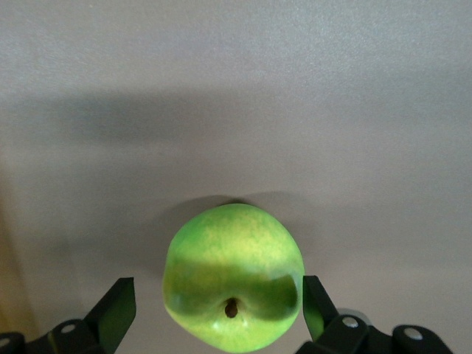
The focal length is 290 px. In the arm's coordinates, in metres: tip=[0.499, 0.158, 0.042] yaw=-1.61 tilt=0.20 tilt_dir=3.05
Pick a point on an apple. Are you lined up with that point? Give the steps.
Apple: at (232, 276)
Spot straight below the gripper: (218, 282)
Offset right in the picture ~ 0.008 m
Offset up in the picture ~ 0.022 m
Picture right, in the arm's axes = (cos(yaw), sin(yaw)) = (cos(-1.61), sin(-1.61)) = (-0.039, -0.999)
Picture up, in the arm's axes = (-sin(yaw), cos(yaw)) = (0.999, -0.039)
Move = offset right * picture right + offset up * picture up = 0.008 * (-0.039, -0.999) + 0.022 * (0.999, -0.039) = (0.022, -0.009) m
Goal = tip + move = (0.499, 0.158) + (0.022, -0.009) = (0.521, 0.149) m
Length of the move = sqrt(0.022**2 + (-0.009)**2) = 0.024 m
Lined up (within 0.02 m)? 0.024 >= 0.02, so no
